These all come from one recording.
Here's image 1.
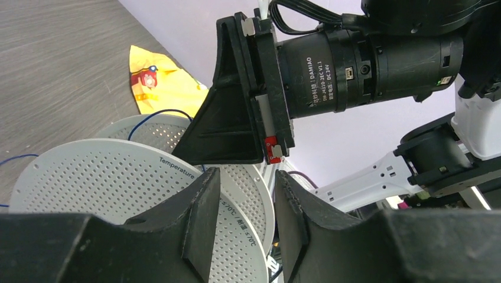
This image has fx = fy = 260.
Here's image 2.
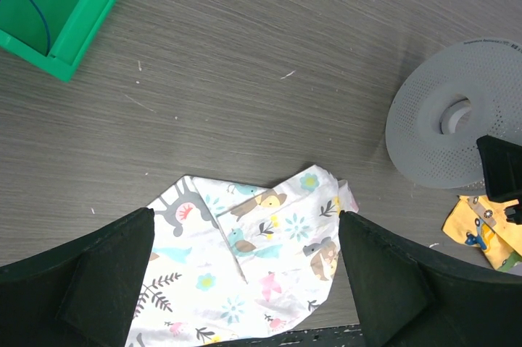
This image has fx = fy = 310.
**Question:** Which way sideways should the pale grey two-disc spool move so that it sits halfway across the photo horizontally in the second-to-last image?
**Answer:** Right.

